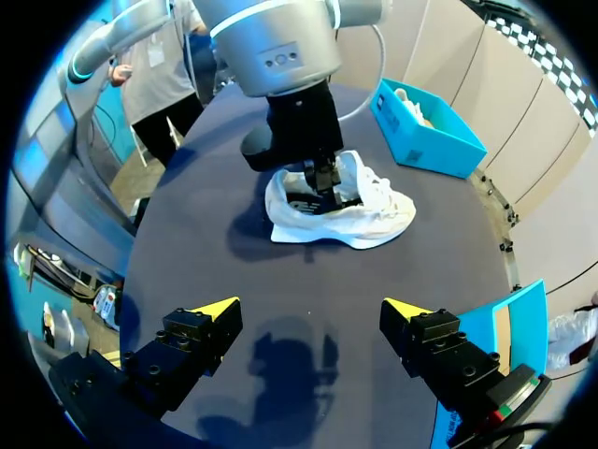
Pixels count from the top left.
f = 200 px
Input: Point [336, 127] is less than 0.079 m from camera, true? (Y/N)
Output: N.
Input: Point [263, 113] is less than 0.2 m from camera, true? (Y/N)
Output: N.
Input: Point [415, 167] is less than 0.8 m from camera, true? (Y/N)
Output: Y.
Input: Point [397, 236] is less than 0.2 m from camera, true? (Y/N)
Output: N.
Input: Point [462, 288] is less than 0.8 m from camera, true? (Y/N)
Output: Y.
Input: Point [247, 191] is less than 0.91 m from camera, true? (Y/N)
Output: Y.
